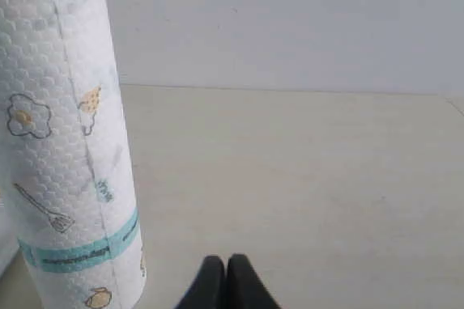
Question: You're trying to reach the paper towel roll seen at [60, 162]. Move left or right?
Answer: Left, judging by the image.

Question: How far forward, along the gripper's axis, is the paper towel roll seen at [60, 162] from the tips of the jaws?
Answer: Approx. 10.8 centimeters.

